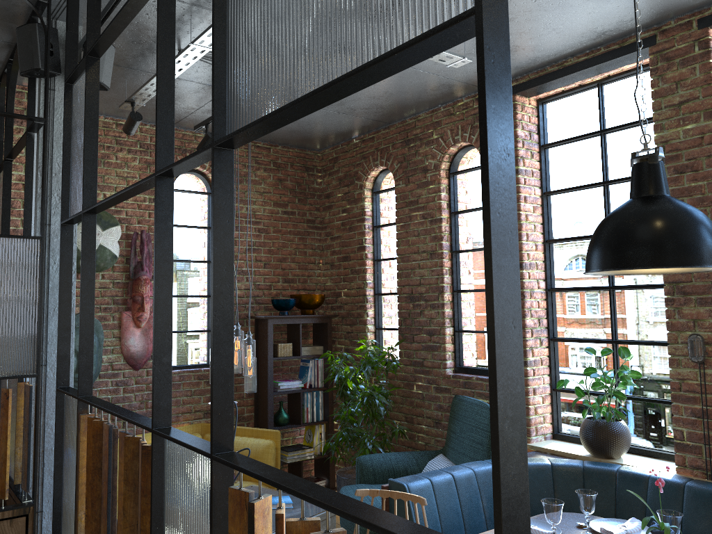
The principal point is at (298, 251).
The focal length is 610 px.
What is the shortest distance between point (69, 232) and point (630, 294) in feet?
10.9

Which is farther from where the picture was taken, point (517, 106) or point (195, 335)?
point (195, 335)

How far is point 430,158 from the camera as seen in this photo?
4.93 metres

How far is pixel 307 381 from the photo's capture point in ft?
18.3

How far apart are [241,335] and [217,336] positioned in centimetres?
239

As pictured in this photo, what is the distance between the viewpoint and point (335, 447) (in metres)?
4.78

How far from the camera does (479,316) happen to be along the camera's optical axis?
4.63 meters

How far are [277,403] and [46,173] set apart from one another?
341 centimetres

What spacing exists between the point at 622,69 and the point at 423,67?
1.23 metres

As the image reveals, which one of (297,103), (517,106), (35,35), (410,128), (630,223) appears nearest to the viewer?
(297,103)

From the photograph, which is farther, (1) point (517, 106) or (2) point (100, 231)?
(2) point (100, 231)

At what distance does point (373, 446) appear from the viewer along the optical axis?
4.59 meters

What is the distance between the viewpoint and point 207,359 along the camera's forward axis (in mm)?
5482

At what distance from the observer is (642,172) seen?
2.51 metres

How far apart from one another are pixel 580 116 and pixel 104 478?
376 cm

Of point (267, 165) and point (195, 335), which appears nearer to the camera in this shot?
point (195, 335)

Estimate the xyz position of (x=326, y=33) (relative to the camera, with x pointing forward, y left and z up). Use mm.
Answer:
(1057, -48, 375)

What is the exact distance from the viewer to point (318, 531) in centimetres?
103

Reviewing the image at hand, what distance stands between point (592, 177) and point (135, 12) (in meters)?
3.29

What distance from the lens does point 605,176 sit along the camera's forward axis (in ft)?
13.1

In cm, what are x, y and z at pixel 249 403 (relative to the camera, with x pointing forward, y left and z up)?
(554, 43, -138)

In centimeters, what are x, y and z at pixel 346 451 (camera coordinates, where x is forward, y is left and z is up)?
(477, -38, -156)

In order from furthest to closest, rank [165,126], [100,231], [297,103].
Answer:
[100,231] → [165,126] → [297,103]
